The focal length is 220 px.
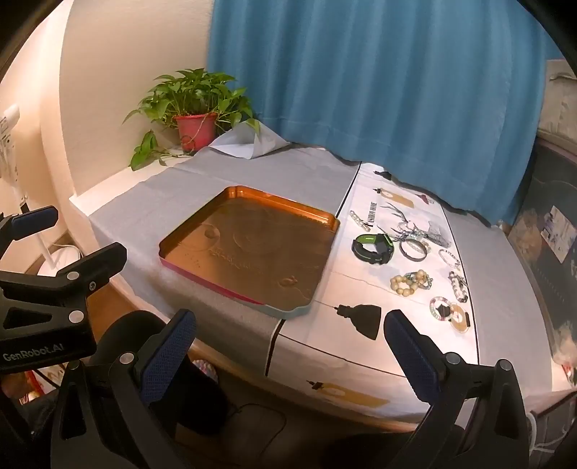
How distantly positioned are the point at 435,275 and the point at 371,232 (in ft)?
0.53

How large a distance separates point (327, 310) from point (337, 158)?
649 millimetres

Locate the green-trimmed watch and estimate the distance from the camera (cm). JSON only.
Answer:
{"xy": [373, 248], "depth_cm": 36.8}

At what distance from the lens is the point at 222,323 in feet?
0.92

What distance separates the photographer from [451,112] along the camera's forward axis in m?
0.45

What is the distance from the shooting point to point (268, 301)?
0.934ft

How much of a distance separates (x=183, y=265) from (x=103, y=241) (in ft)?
0.83

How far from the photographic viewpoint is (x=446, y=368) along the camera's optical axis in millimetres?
57

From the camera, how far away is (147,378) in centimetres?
5.8

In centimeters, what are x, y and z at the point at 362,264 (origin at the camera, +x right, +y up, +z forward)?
(12.4, -3.5, 36.3)

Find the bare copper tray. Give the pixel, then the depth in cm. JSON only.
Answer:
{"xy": [325, 220], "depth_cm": 44.2}

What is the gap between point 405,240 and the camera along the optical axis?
0.44 m

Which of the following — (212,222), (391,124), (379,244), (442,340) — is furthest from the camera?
(391,124)

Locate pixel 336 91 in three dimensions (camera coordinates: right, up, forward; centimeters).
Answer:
(16.5, 53.2, 62.9)

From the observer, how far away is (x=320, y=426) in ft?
1.74

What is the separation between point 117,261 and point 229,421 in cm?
68.3

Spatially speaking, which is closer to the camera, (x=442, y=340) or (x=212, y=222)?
(x=442, y=340)

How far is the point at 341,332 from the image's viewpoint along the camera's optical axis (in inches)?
10.29

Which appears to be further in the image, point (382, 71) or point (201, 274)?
point (382, 71)
